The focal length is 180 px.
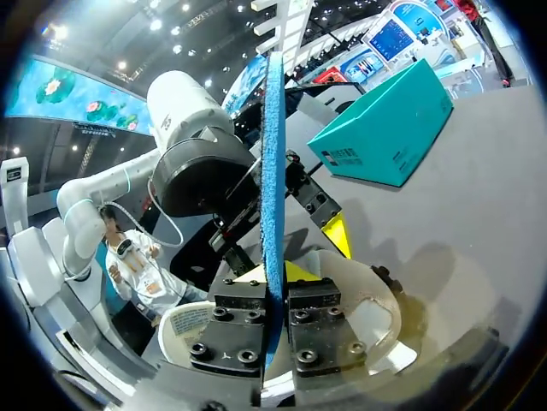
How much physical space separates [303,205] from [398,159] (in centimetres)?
21.9

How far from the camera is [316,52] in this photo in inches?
226.83

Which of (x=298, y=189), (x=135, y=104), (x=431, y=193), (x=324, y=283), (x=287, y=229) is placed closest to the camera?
(x=324, y=283)

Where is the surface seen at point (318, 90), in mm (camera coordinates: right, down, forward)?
(614, -1606, 2344)

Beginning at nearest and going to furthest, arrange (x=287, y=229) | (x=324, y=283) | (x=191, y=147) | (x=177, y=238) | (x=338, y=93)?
(x=324, y=283) < (x=191, y=147) < (x=287, y=229) < (x=338, y=93) < (x=177, y=238)

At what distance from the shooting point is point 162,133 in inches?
7.12

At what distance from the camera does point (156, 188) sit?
118 millimetres

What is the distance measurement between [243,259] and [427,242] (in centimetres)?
20.7

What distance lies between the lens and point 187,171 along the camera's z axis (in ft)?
0.372

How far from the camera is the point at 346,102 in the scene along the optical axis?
2.371 metres

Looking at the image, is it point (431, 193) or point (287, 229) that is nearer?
point (431, 193)

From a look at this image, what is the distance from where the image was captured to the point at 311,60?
232.26 inches

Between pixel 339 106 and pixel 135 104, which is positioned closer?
pixel 339 106

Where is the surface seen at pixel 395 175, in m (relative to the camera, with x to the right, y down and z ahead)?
(0.198, -0.036, 0.258)

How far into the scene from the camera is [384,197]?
0.283 metres

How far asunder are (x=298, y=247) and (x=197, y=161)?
0.325 meters

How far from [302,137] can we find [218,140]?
97.06 inches

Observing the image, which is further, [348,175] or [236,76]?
[236,76]

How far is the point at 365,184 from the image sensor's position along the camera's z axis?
374 millimetres

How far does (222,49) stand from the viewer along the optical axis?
15.103 feet

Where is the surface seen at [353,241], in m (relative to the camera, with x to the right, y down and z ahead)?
(0.120, 0.070, 0.263)

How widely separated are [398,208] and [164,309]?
1443 mm

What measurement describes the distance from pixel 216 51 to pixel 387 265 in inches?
281.05
